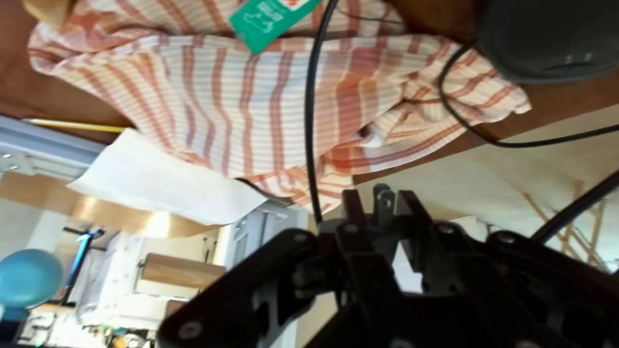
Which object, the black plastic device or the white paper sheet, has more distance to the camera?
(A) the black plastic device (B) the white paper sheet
(B) the white paper sheet

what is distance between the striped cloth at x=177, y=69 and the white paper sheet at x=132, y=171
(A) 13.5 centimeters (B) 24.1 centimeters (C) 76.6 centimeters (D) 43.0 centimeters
(B) 24.1 centimeters

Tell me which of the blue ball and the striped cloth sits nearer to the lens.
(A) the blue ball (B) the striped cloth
(B) the striped cloth

